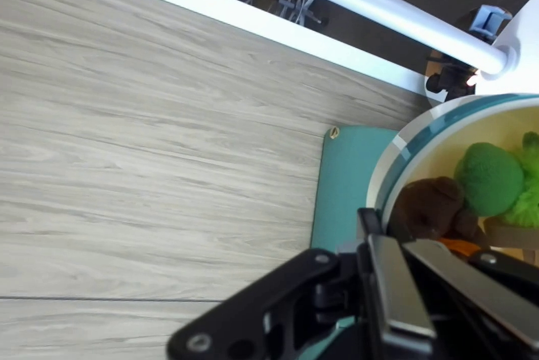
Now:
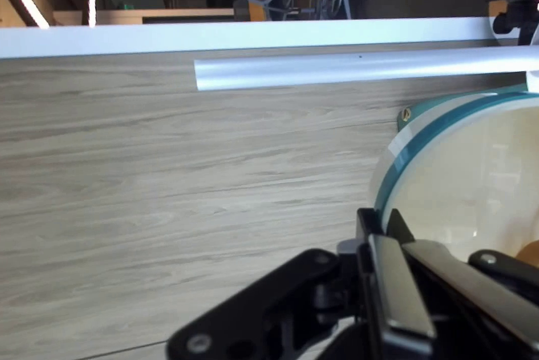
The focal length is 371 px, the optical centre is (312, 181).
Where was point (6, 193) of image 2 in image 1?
out of view
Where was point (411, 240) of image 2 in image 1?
on the gripper
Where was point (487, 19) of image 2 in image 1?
[422, 77]
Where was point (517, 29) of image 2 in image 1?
[445, 92]
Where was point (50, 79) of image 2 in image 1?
out of view
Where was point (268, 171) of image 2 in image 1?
[182, 142]
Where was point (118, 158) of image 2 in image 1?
[2, 69]
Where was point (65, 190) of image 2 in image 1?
out of view
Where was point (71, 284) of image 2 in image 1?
out of view
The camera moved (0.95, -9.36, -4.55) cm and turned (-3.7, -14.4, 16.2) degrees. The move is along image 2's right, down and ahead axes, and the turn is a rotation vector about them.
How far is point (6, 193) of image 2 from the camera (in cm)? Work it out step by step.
Match in image 1: out of view, so can't triangulate
Depth ≈ 118.7 cm
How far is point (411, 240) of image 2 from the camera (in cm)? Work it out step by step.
Match in image 1: it moves with the camera, so can't triangulate
Depth ≈ 13.6 cm
